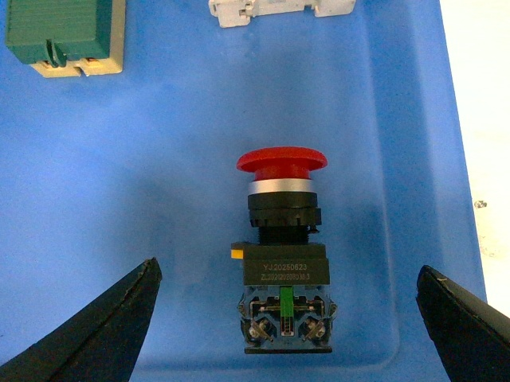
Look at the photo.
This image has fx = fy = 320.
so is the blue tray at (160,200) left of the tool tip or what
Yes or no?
Yes
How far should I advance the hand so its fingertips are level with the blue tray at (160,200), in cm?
Around 5.7 cm
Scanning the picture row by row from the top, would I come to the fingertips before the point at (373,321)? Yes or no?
Yes
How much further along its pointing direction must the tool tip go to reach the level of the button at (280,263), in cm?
Around 1.2 cm
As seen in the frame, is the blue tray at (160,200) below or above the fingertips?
Above
